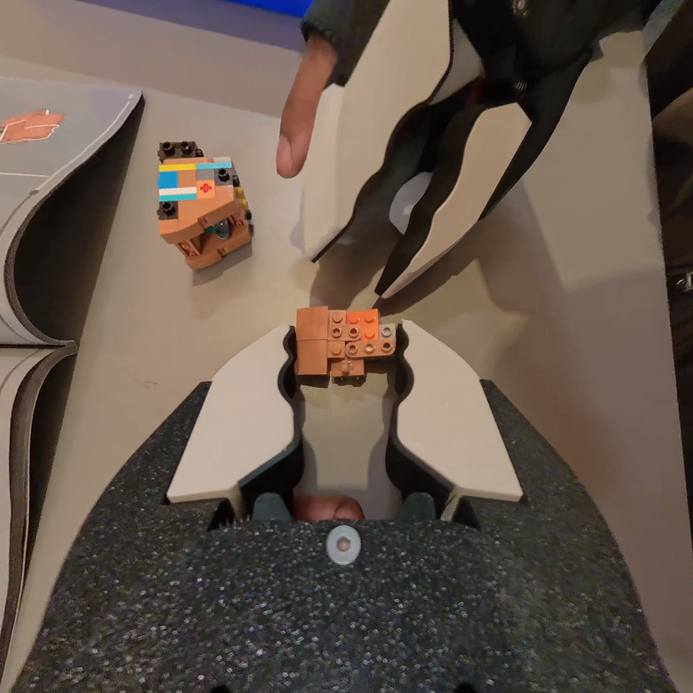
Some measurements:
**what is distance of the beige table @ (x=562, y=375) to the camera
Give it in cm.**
15.9 cm

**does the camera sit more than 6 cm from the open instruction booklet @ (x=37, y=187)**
Yes

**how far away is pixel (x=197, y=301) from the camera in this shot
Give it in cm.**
15.4 cm

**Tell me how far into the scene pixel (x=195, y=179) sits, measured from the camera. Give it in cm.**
13.2 cm

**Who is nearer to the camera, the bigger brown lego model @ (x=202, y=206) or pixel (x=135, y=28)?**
The bigger brown lego model @ (x=202, y=206)

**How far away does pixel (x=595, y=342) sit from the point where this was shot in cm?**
16.5 cm

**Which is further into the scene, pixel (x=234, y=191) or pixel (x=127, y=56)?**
Pixel (x=127, y=56)

